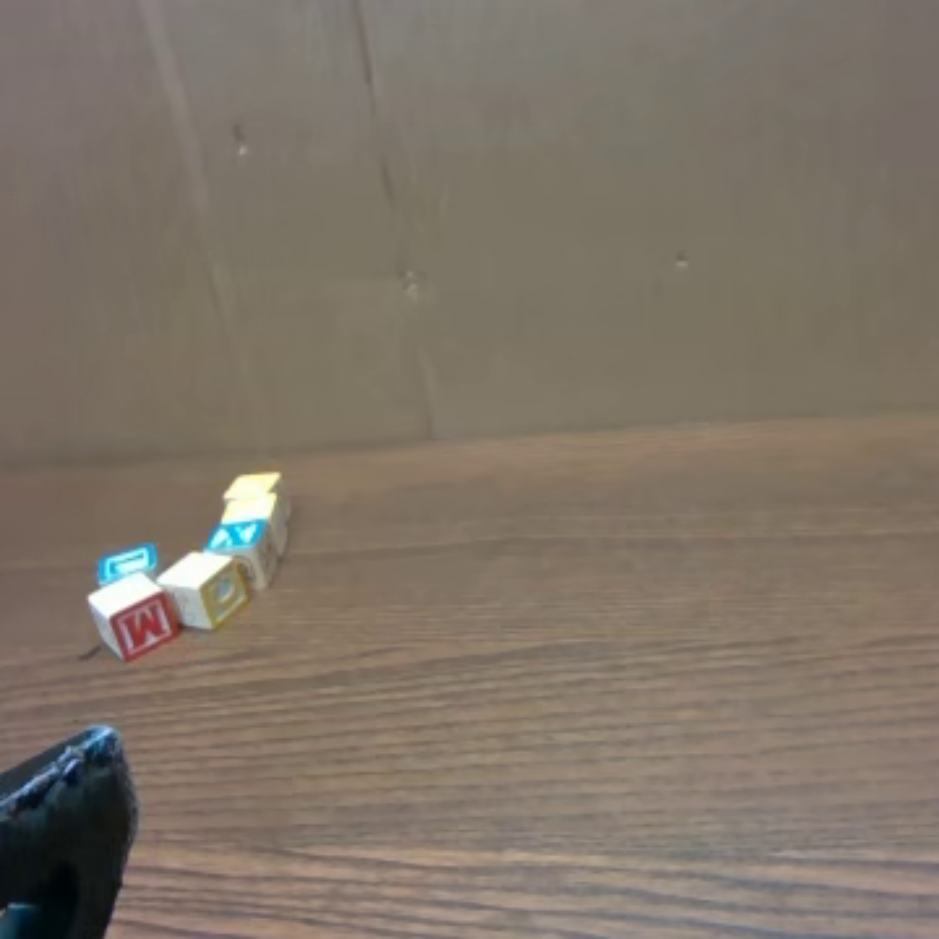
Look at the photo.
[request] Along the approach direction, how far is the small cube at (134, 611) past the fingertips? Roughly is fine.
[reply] 29 cm
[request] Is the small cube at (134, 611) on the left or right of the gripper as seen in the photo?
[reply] left
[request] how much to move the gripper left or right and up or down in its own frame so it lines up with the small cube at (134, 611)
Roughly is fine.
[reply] 21 cm to the left / 18 cm down
